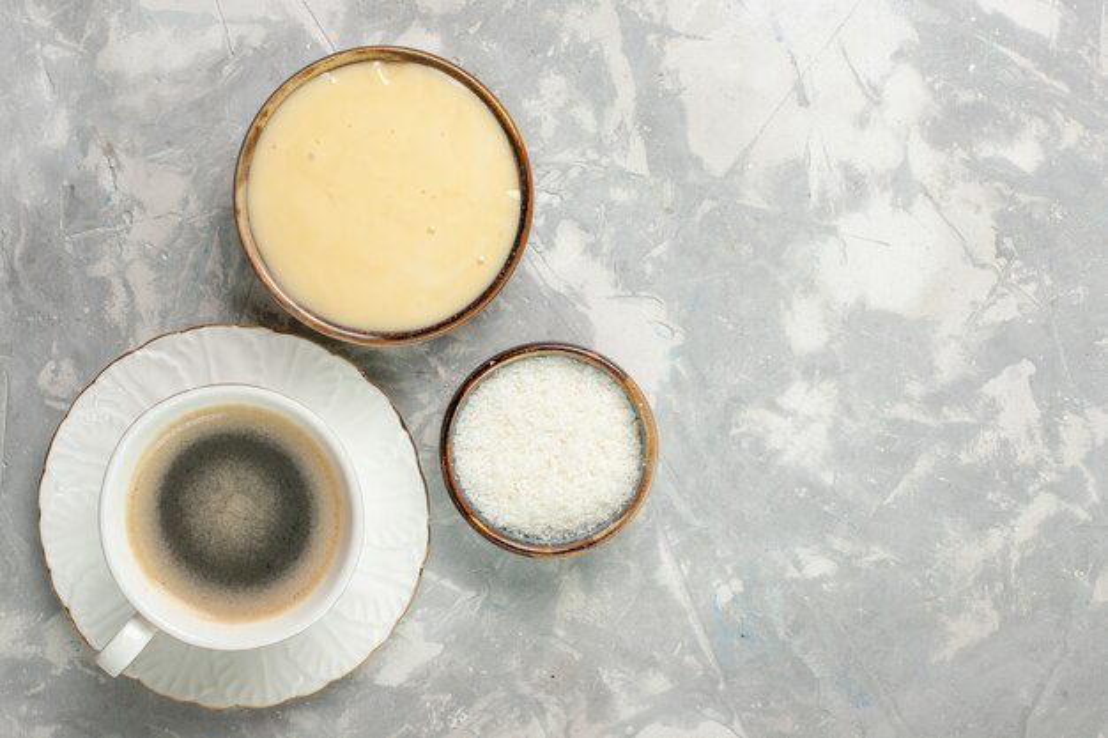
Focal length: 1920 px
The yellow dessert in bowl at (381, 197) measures 10.5 cm across.
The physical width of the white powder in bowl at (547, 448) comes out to 7.1 cm.
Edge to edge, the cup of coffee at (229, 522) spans 9.6 cm.
